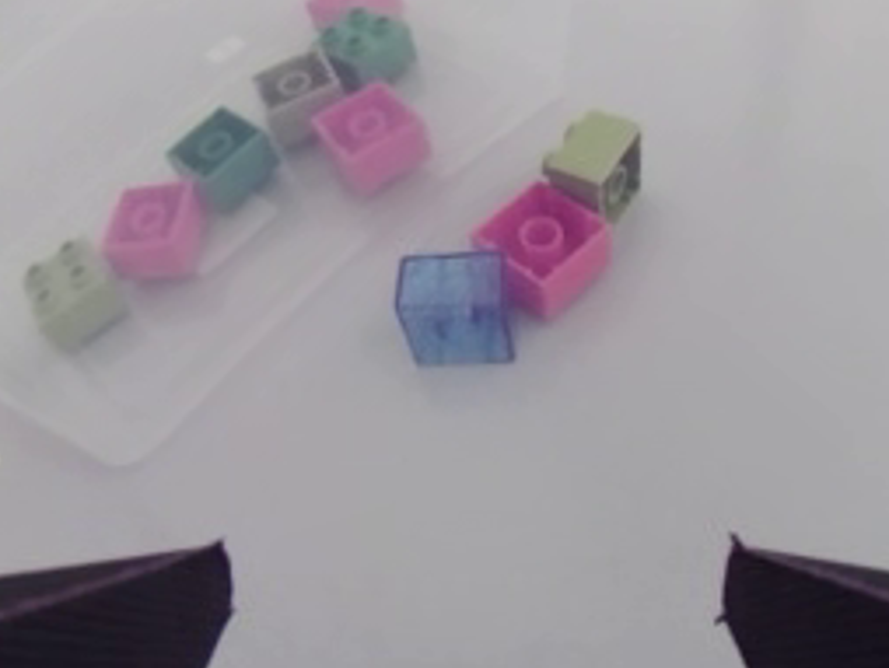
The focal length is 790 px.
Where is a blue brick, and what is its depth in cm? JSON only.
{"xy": [453, 306], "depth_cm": 22.6}
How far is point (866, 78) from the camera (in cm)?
29.3
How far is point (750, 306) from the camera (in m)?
0.243
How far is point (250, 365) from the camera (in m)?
0.259
